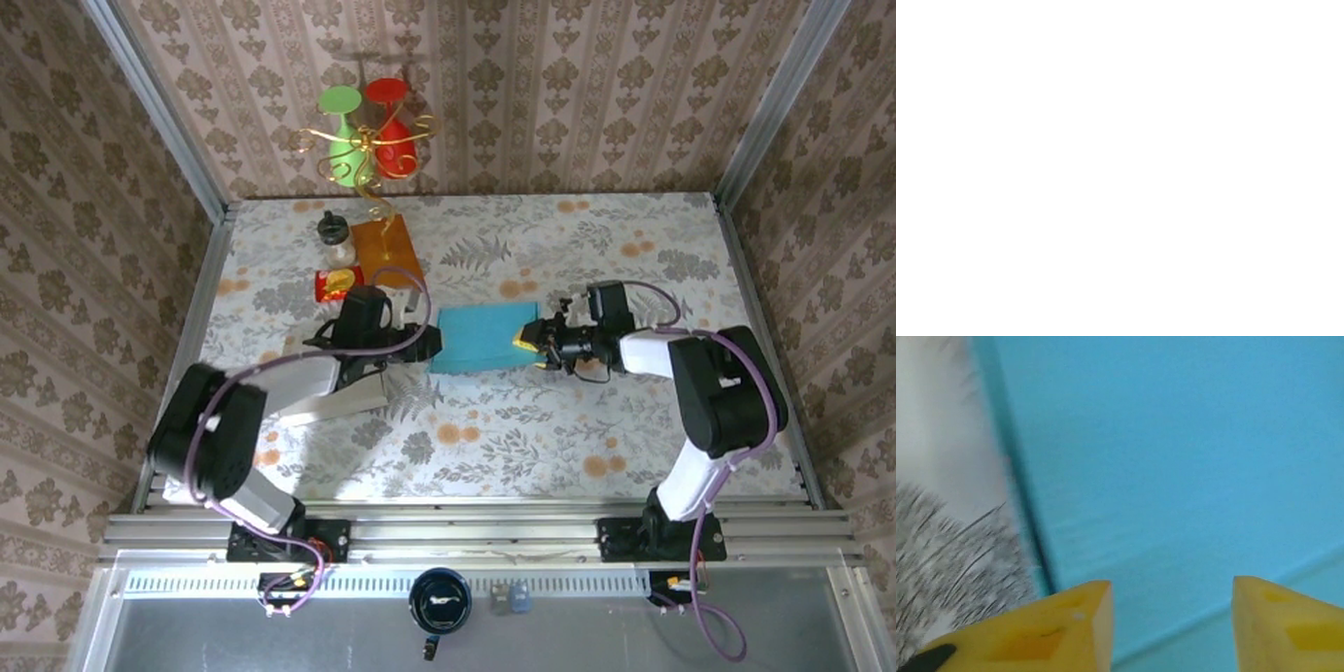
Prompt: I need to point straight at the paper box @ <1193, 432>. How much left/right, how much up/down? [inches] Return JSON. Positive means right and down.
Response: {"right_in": 0.4, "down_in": -0.3}

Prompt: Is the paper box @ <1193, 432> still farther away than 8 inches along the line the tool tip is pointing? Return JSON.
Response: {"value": false}

